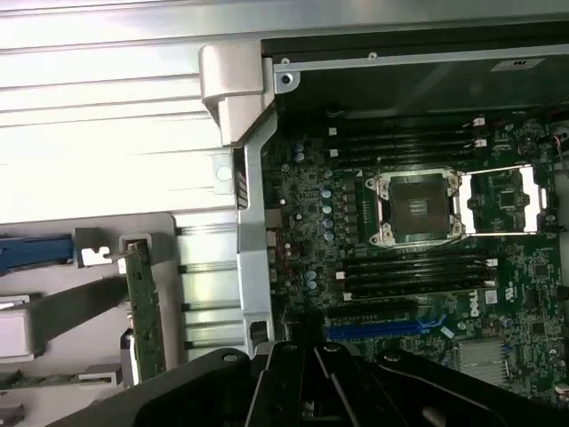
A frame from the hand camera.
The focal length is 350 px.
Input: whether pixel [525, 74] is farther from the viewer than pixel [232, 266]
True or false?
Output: false
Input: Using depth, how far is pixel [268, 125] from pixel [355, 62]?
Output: 6.1 cm
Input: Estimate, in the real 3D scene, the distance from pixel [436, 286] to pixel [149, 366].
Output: 27.6 cm
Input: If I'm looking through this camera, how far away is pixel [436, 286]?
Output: 34.4 cm
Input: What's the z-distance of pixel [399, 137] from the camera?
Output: 34.5 cm
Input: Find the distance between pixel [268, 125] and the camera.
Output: 21.1 cm
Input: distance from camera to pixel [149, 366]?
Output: 29.6 cm
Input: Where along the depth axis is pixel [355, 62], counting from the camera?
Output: 19.8 cm
